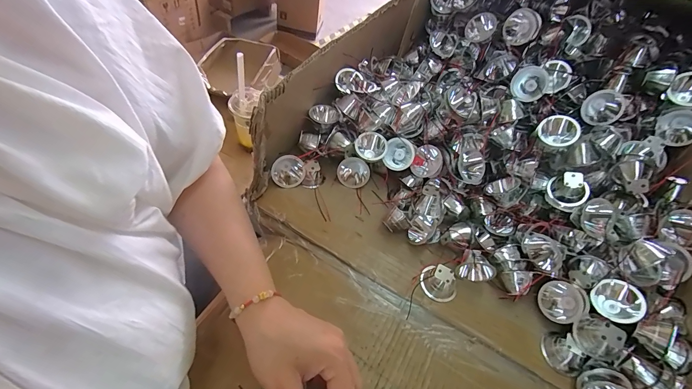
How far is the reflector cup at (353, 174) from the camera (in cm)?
46.0
